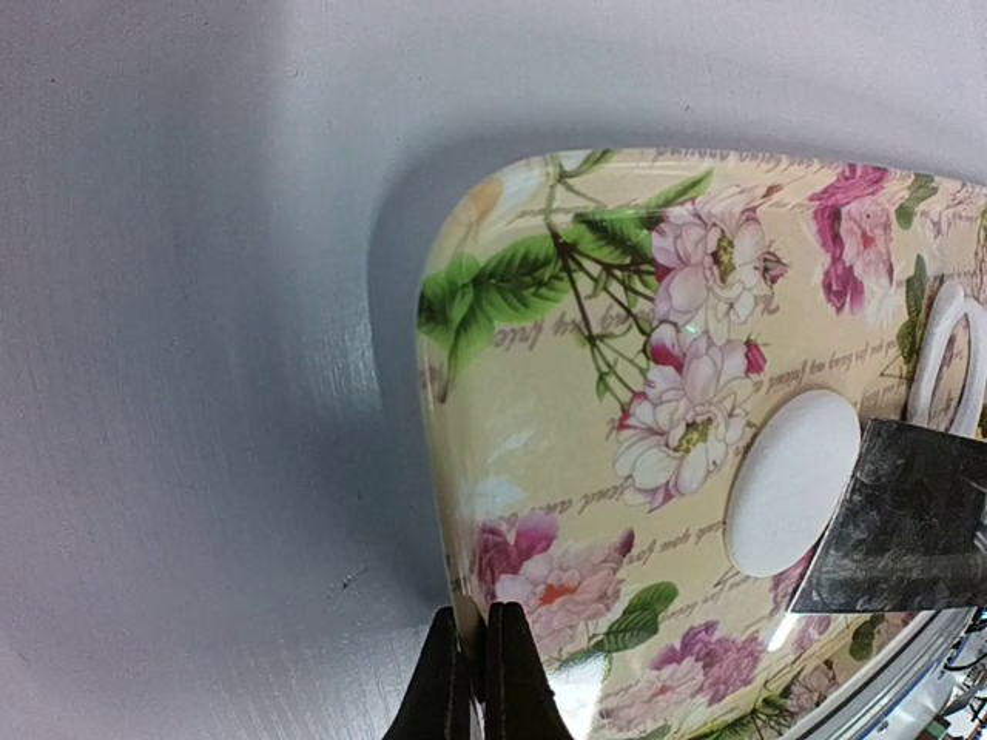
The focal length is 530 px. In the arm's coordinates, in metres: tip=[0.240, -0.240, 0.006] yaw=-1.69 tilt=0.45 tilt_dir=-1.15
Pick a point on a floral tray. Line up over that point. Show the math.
Floral tray: pixel (625, 307)
Where the gripper would land: (468, 603)
Gap right in the picture: about 0.030 m
Gap up in the picture: about 0.060 m
Picture right, in the arm's axes = (cos(yaw), sin(yaw)) = (cos(-1.69), sin(-1.69)) = (-0.119, -0.993)
Picture up, in the arm's axes = (-sin(yaw), cos(yaw)) = (0.993, -0.119)
Move = gap right * picture right + gap up * picture up = 0.030 * (-0.119, -0.993) + 0.060 * (0.993, -0.119) = (0.056, -0.037) m
New position = tip + move = (0.240, -0.240) + (0.056, -0.037) = (0.296, -0.277) m
Distance to move = sqrt(0.056^2 + (-0.037)^2) = 0.067 m
Lined up before the move (within 0.02 m)? 0.067 >= 0.02, so no
